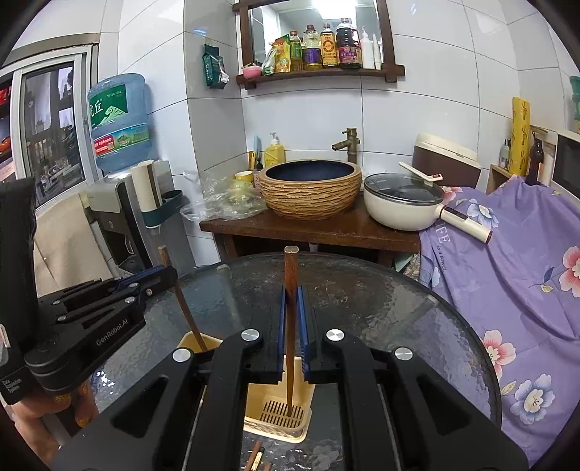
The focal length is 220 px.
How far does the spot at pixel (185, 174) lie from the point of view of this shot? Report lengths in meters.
Approx. 0.789m
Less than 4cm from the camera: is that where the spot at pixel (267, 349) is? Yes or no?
No
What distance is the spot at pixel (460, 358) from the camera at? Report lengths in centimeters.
Approx. 26.3cm
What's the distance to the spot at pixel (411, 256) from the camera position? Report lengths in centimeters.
Approx. 62.4cm
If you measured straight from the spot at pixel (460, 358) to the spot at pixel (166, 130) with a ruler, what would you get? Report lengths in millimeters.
Approx. 1132mm
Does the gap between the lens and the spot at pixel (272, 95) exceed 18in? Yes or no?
Yes
